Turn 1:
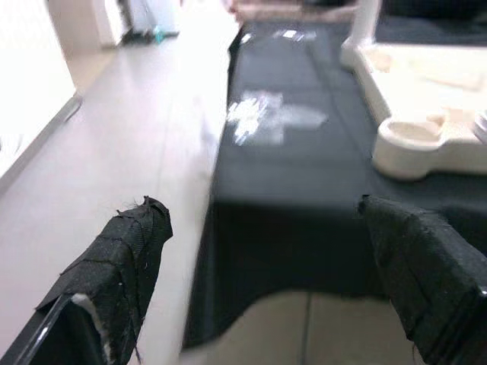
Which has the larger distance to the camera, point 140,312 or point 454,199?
point 454,199
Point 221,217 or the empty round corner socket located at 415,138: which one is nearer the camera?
point 221,217
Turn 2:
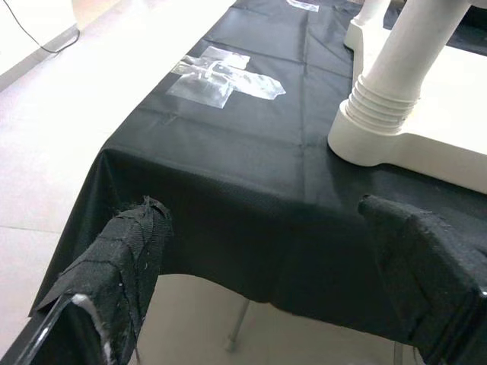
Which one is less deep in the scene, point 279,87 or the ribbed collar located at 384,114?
ribbed collar located at 384,114
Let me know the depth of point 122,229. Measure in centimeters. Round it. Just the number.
7
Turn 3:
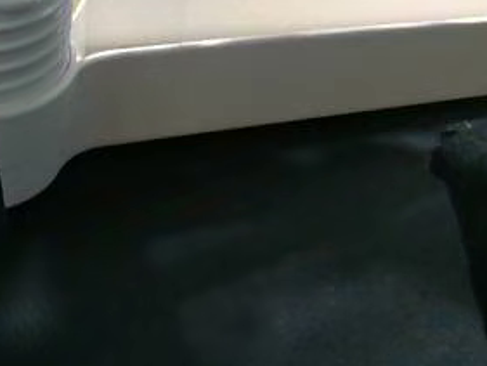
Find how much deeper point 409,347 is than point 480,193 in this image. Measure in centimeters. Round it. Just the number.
9
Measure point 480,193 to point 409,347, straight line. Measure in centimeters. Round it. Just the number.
10
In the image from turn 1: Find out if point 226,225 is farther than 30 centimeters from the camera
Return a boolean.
False
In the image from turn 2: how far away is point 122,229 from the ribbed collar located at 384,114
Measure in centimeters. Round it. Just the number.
22
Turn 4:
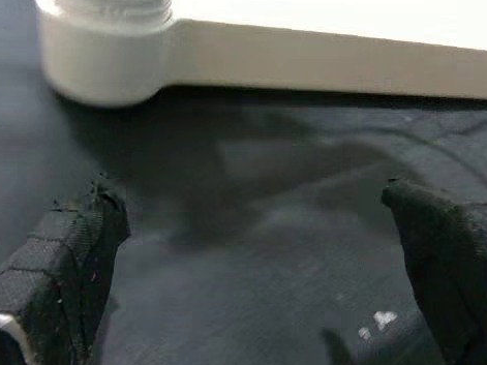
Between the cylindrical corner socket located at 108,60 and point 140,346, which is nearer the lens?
point 140,346
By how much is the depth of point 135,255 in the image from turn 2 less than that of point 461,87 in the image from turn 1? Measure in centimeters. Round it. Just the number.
37
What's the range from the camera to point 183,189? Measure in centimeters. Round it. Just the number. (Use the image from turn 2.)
21
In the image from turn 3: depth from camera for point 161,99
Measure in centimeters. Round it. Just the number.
19
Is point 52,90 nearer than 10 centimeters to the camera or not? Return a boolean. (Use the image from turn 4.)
False
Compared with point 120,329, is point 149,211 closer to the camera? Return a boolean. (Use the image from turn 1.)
False
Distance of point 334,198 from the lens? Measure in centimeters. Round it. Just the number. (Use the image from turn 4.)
19
